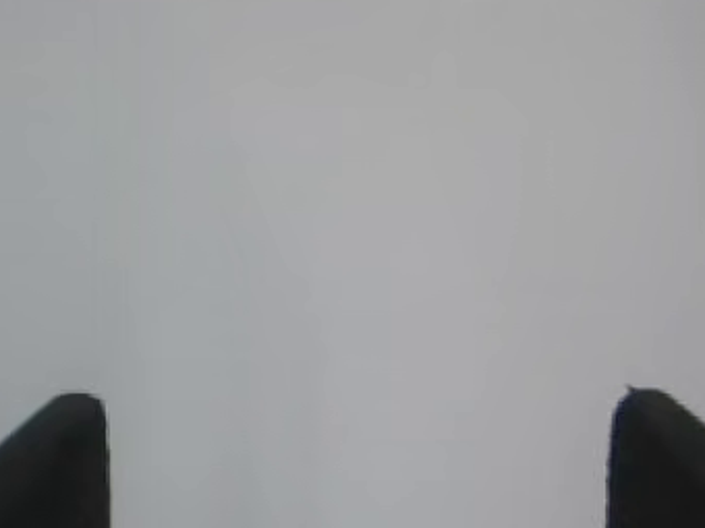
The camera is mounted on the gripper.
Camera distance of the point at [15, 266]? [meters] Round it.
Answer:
The point at [15, 266] sits about 0.41m away.
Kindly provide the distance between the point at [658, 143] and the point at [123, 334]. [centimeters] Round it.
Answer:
The distance is about 26cm.
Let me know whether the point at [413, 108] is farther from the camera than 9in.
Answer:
yes
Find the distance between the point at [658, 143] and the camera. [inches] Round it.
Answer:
19in from the camera.
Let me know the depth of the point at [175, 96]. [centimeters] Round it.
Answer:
The point at [175, 96] sits about 47cm away.
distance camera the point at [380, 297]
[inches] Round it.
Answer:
Maybe 16in.
